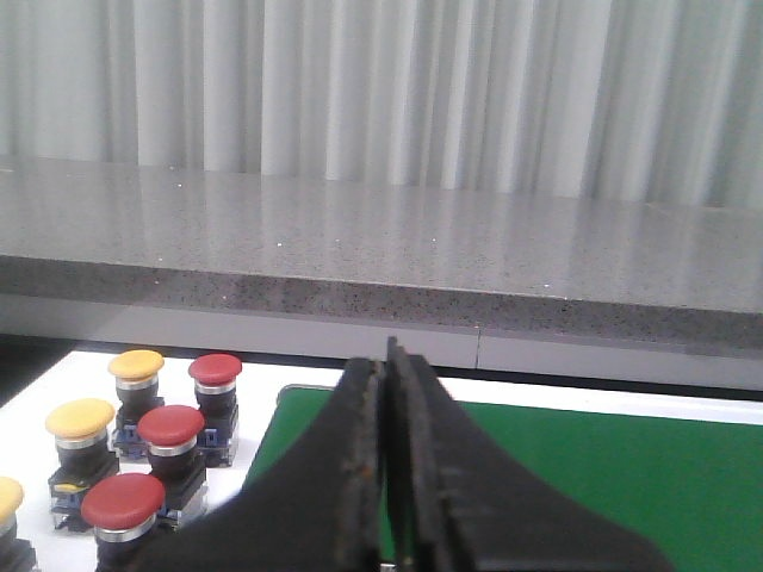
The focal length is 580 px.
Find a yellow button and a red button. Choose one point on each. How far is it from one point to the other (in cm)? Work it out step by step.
Yellow button: pixel (78, 420), depth ≈ 35.7 cm
Red button: pixel (121, 503), depth ≈ 29.0 cm
Difference across the image ≈ 6.0 cm
Depth difference = 35.7 − 29.0 = 6.7 cm
Straight-line distance = √(difference across the image² + depth difference²) = √(6.0² + 6.7²) = 9.0 cm
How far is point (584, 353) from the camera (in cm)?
59.5
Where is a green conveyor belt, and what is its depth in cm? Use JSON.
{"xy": [680, 482], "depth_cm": 34.3}
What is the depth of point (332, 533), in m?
0.060
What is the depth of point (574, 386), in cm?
60.5
